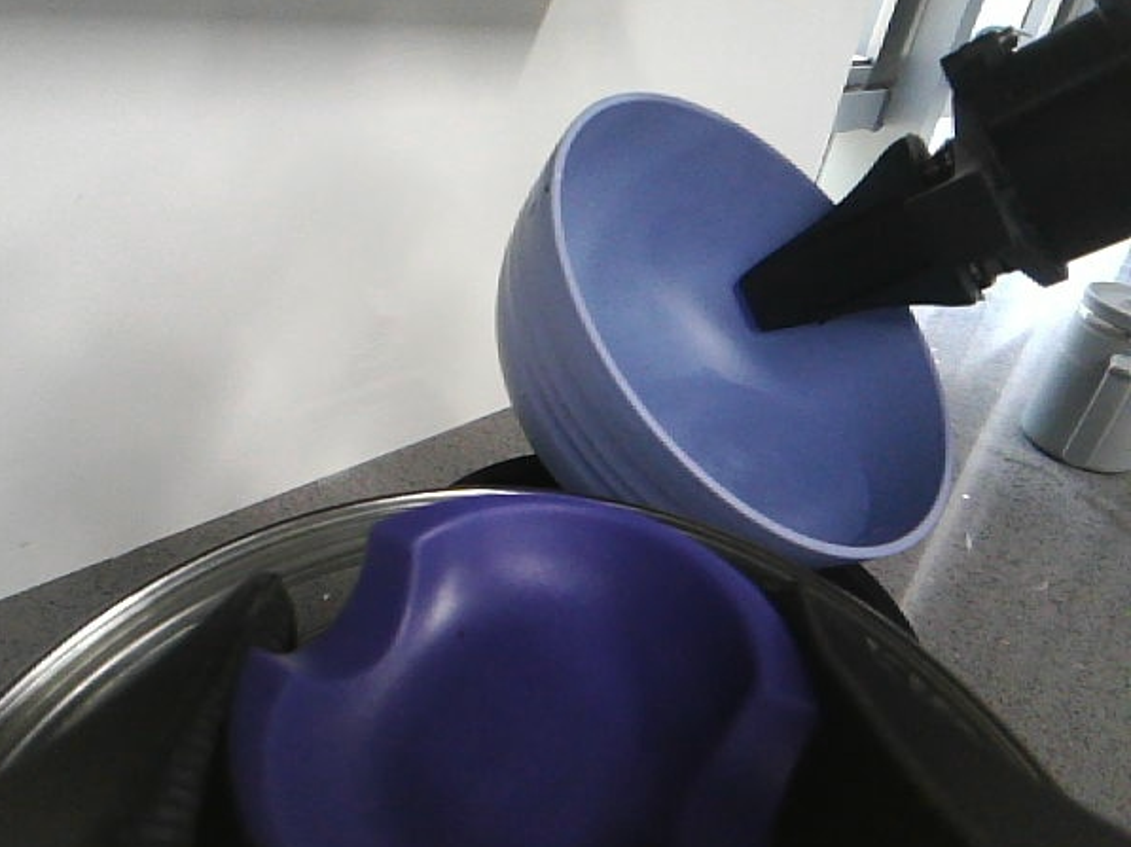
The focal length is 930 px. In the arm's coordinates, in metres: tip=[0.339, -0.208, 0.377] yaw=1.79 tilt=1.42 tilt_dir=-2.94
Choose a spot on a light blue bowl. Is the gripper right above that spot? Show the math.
Light blue bowl: at (800, 438)
Going straight down, the gripper lands at: (522, 646)
Offset right in the image ≈ 0.098 m
Offset up in the image ≈ 0.164 m
Image right, in the arm's axes = (cos(yaw), sin(yaw)) = (cos(1.79), sin(1.79)) = (-0.217, 0.976)
Image up, in the arm's axes = (-sin(yaw), cos(yaw)) = (-0.976, -0.217)
Move = offset right × image right + offset up × image up = 0.098 × (-0.217, 0.976) + 0.164 × (-0.976, -0.217) = (-0.181, 0.060) m
New position = tip + move = (0.339, -0.208) + (-0.181, 0.060) = (0.158, -0.148) m
Distance to move = √((-0.181)² + 0.060²) = 0.191 m
Lined up (within 0.02 m)? 0.191 ≥ 0.02, so no
